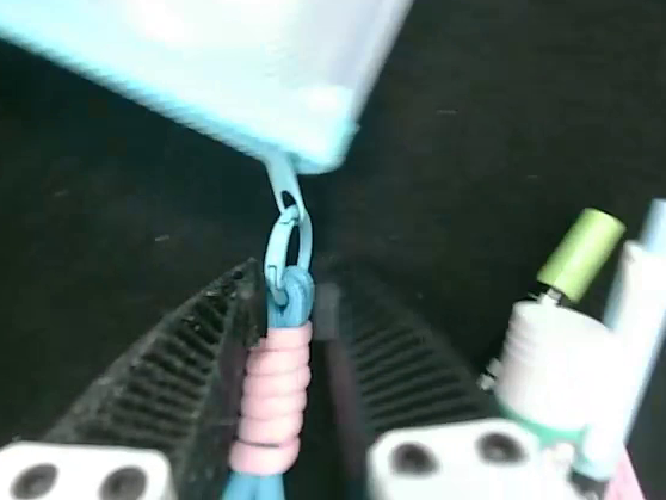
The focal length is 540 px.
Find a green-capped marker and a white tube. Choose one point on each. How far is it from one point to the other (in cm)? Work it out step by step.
Green-capped marker: pixel (581, 253), depth ≈ 14.3 cm
White tube: pixel (552, 362), depth ≈ 12.2 cm
Gap across the image ≈ 2.8 cm
Depth gap = 14.3 - 12.2 = 2.1 cm
Straight-line distance = √(gap across the image² + depth gap²) = √(2.8² + 2.1²) = 3.5 cm
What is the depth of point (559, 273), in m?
0.143
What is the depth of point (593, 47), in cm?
15.7
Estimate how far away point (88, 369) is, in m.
0.130
